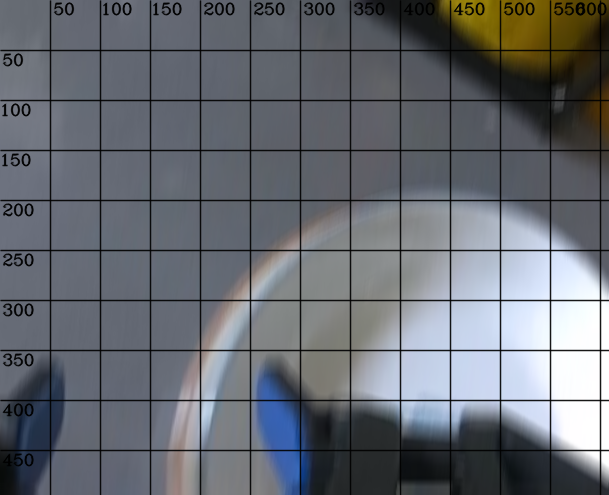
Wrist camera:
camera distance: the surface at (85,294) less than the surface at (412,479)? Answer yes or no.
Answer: no
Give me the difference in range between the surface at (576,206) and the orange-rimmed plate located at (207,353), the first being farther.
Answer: Roughly 13.7 cm.
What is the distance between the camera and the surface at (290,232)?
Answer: The depth is 26.3 cm.
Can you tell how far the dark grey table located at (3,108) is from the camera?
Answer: Looks like 24.1 cm.
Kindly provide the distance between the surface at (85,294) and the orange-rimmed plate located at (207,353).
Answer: About 6.2 cm, straight-line.
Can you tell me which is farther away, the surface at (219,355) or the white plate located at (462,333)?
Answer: It's the white plate located at (462,333).
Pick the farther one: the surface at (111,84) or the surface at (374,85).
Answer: It's the surface at (374,85).
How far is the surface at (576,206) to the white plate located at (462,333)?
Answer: approx 13.8 cm
